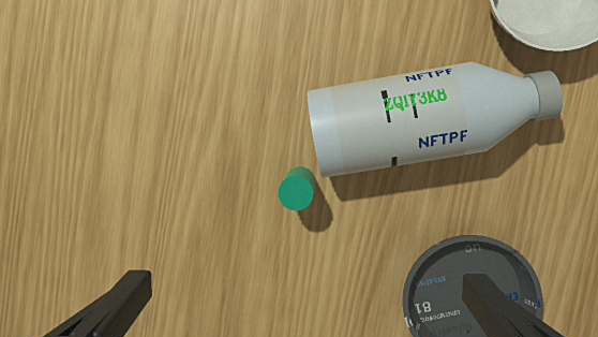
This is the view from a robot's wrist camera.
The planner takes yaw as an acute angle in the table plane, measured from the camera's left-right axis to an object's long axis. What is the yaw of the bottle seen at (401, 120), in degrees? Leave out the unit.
10

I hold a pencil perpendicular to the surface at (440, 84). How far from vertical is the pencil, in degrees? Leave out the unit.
41

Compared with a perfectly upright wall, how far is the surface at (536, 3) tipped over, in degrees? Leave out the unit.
90

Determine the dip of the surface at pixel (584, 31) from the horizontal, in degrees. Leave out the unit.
71

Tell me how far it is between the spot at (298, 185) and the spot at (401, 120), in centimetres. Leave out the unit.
7.7

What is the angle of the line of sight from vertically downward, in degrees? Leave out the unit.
10

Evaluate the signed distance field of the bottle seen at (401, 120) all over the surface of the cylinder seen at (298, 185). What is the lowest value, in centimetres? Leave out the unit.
0.8

